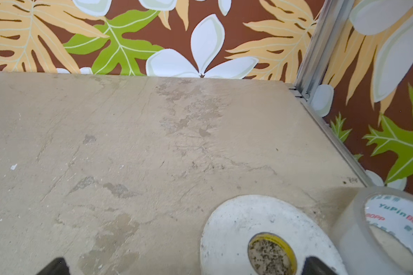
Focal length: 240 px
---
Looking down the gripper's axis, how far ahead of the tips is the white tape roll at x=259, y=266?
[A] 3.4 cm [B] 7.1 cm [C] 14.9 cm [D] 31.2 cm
[B]
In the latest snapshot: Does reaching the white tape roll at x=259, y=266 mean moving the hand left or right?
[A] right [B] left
[A]
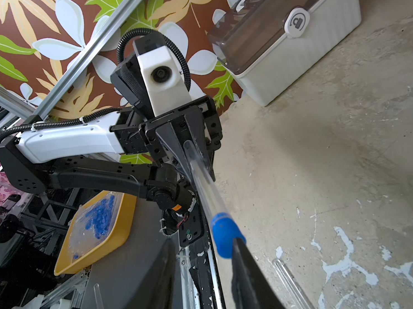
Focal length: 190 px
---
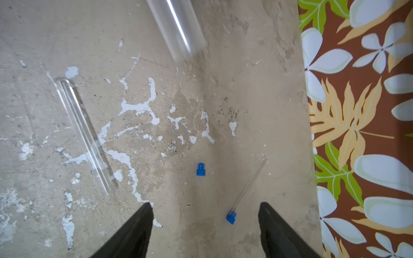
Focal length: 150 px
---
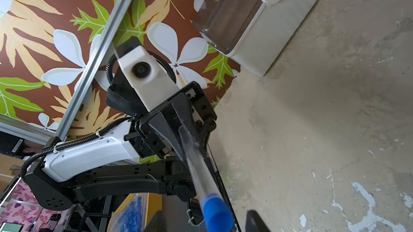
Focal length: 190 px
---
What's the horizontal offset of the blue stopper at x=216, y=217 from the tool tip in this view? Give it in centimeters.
right by 0.5 cm
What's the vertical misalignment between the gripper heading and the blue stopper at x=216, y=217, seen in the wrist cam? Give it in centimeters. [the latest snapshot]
up by 0.9 cm
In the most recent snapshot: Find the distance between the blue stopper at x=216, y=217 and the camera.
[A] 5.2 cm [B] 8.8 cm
[B]
